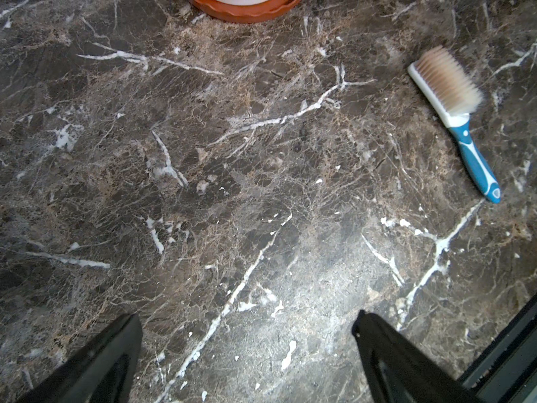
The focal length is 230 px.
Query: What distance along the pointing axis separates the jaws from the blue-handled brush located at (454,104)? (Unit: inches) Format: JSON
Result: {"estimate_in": 8.7}
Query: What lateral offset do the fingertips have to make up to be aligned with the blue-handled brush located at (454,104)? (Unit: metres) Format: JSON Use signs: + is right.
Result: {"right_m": 0.244}
